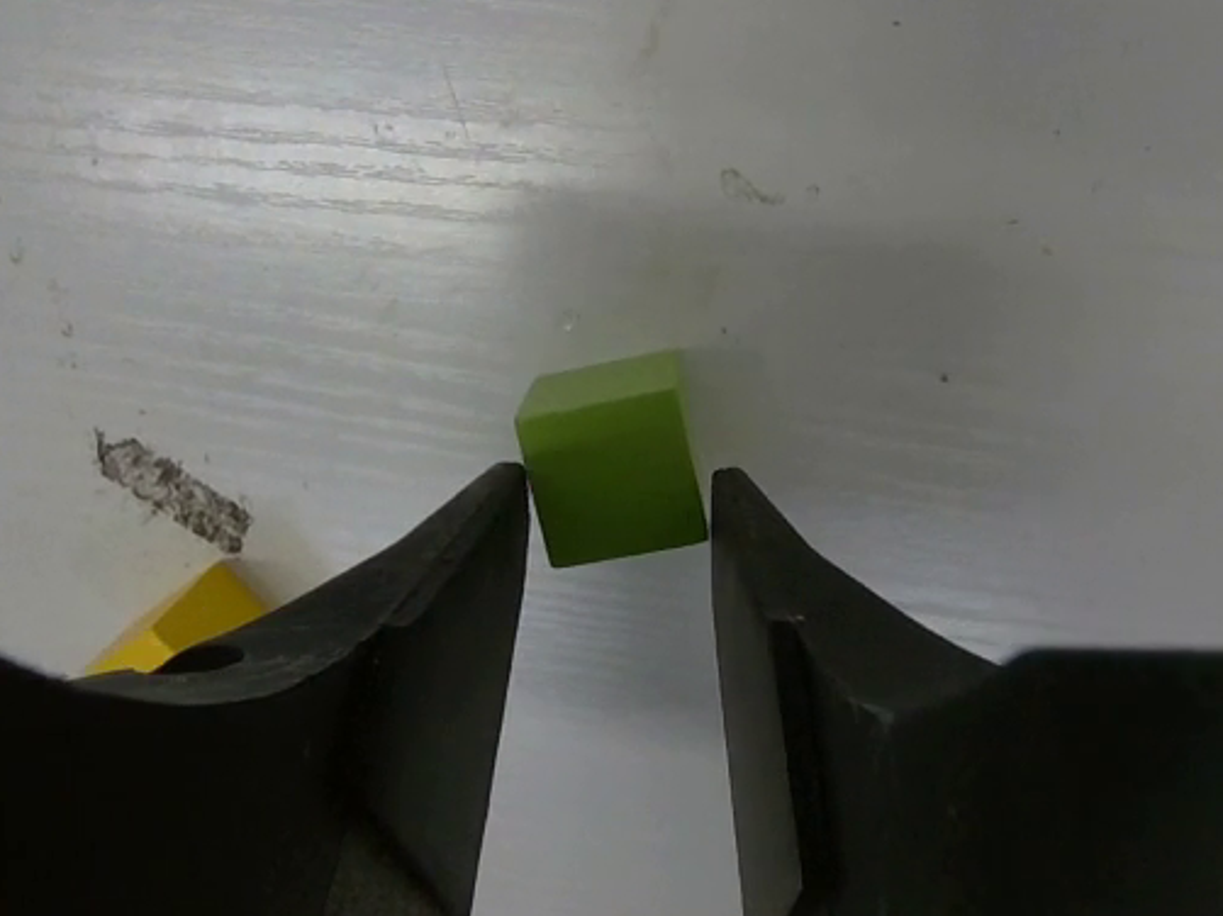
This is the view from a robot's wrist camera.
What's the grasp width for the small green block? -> 0.024 m.
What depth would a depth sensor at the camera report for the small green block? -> 0.142 m.
